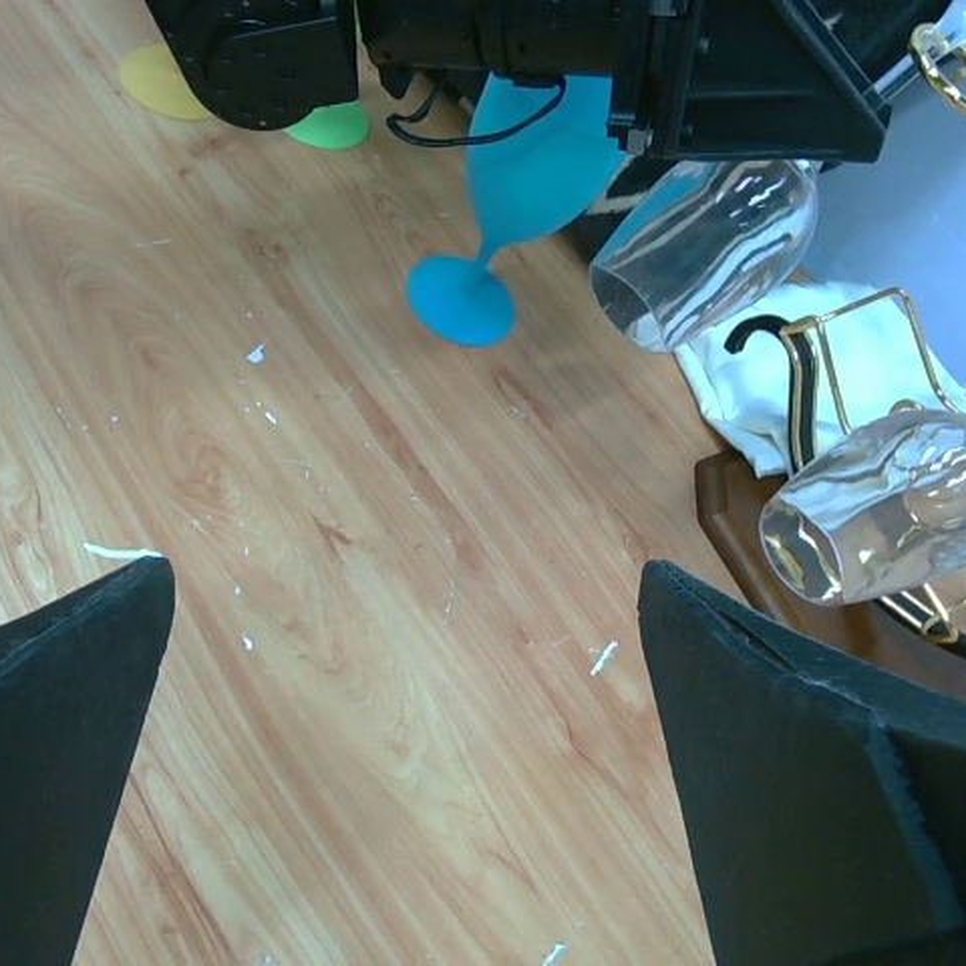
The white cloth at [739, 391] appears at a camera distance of 0.53 m.
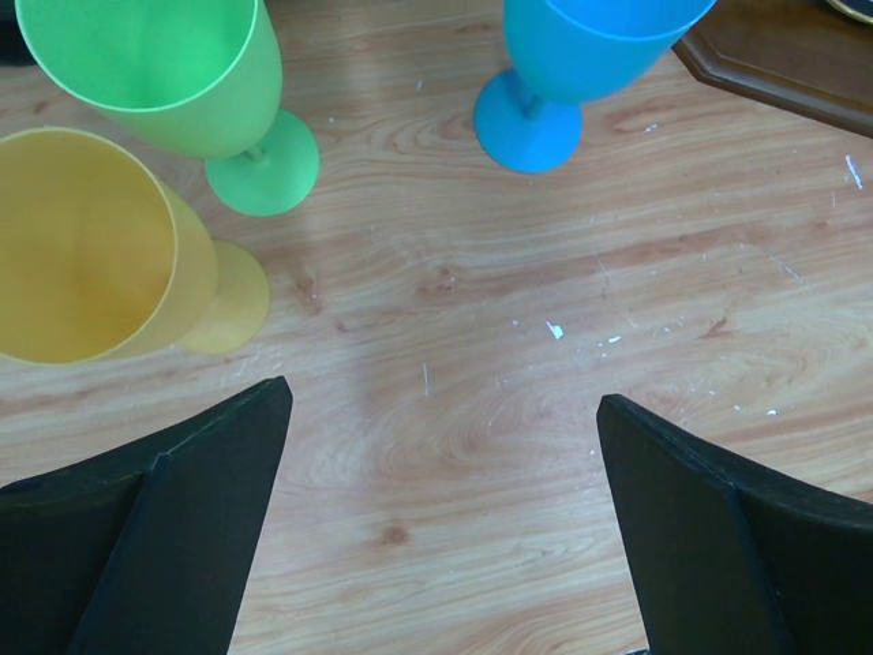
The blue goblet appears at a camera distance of 0.22 m.
